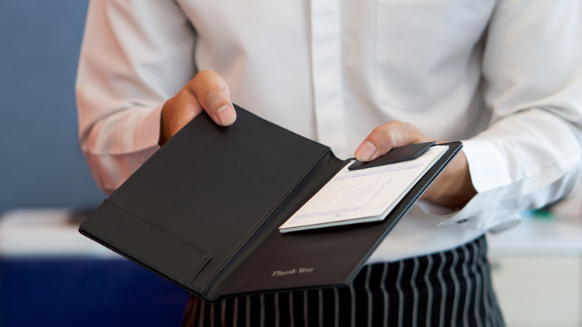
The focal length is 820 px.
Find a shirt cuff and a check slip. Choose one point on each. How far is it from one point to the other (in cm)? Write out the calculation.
Shirt cuff: pixel (486, 164), depth ≈ 61.5 cm
Check slip: pixel (361, 193), depth ≈ 55.0 cm
Gap across the image ≈ 10.1 cm
Depth gap = 61.5 - 55.0 = 6.5 cm
Distance = √(gap across the image² + depth gap²) = √(10.1² + 6.5²) = 12.0 cm
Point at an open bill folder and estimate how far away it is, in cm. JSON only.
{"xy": [249, 204], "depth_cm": 57.5}
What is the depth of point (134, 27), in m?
0.708
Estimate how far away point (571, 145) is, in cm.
65.1
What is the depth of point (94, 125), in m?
0.734
